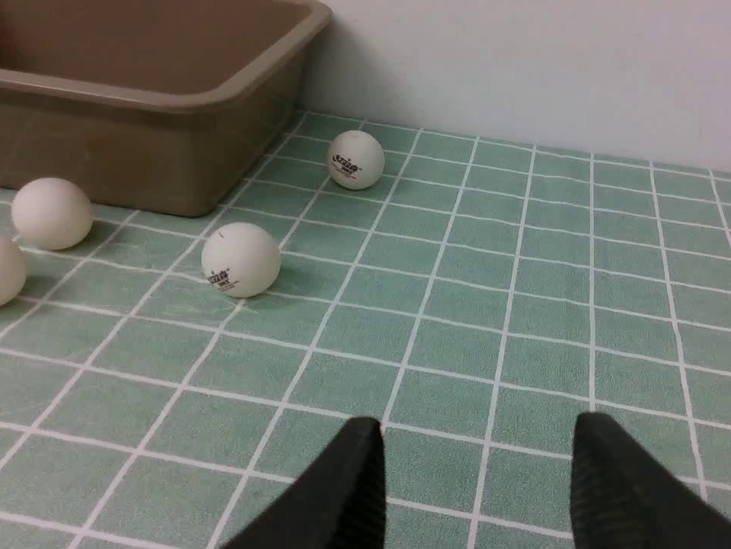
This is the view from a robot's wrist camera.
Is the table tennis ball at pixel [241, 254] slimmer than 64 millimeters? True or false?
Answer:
true
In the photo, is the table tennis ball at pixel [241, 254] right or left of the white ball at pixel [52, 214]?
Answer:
right
